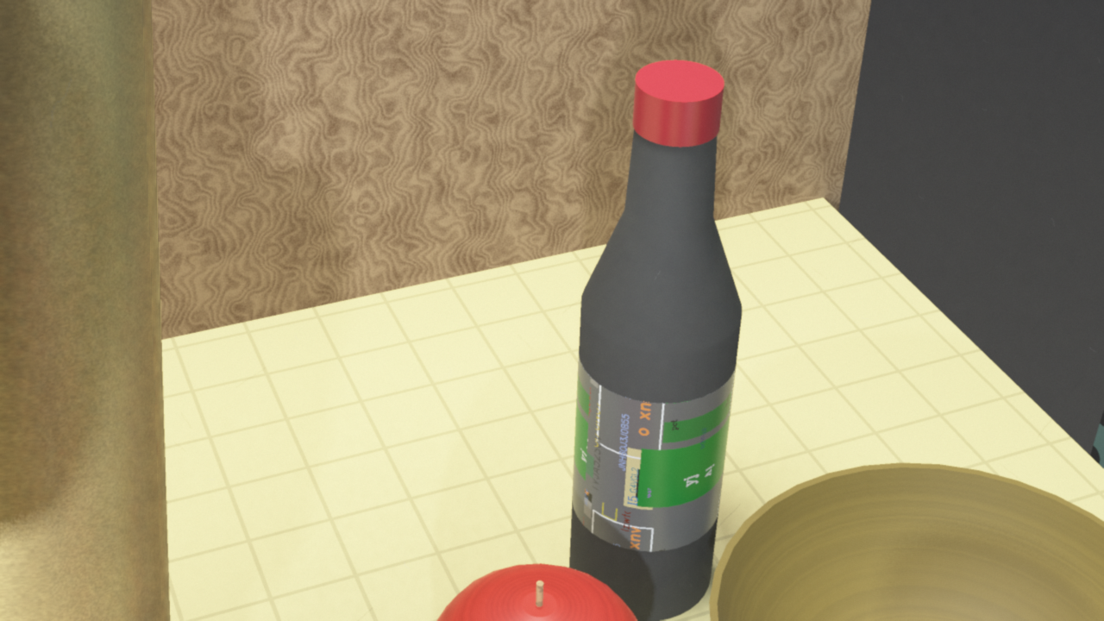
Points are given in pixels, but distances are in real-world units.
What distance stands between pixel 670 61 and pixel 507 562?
23.7 centimetres

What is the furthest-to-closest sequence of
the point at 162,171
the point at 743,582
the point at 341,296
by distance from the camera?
the point at 341,296 → the point at 162,171 → the point at 743,582

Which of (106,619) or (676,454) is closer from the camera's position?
(106,619)

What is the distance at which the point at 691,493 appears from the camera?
0.613 metres

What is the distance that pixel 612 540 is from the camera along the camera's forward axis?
24.68 inches

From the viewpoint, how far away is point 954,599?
0.650 meters

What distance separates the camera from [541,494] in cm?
70.9

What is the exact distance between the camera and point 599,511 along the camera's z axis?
2.046 feet

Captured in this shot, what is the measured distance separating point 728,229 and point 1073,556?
310mm

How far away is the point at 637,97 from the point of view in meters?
0.536

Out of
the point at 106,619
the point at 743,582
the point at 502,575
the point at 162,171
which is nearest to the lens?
the point at 106,619

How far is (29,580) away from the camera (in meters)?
0.339

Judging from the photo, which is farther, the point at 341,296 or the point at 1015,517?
the point at 341,296

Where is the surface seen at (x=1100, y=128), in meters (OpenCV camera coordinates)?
(0.842, -0.280, 2.448)

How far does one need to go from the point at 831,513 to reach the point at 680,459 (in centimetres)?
8.6

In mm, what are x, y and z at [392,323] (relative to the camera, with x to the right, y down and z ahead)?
(-81, 7, 809)

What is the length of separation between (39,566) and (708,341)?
288mm

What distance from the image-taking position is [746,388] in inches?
30.47

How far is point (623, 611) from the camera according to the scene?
1.850ft

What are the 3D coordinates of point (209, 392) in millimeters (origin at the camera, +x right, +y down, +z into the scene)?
(-164, 39, 761)

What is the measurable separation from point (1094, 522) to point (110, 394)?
431 millimetres

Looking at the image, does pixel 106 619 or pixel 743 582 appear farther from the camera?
pixel 743 582
